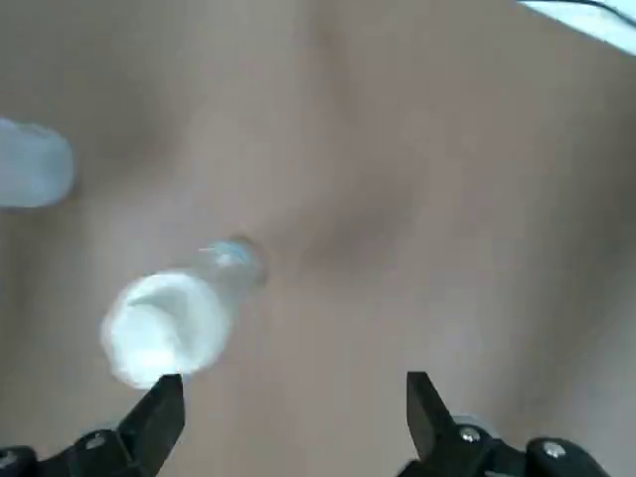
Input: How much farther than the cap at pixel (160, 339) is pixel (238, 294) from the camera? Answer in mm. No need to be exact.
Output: 130 mm farther.
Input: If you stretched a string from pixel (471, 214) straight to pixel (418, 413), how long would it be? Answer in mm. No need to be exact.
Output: Best guess: 371 mm.
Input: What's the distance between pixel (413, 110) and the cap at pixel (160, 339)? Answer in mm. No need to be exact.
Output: It comes to 351 mm.
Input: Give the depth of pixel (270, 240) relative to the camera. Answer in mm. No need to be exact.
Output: Estimated at 440 mm.
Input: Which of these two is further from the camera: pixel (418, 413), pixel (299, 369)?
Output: Looks like pixel (299, 369).
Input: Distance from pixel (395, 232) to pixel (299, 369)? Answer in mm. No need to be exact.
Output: approx 197 mm
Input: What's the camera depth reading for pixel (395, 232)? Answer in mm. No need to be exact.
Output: It's roughly 446 mm from the lens.
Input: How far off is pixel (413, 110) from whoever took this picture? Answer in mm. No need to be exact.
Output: 433 mm.
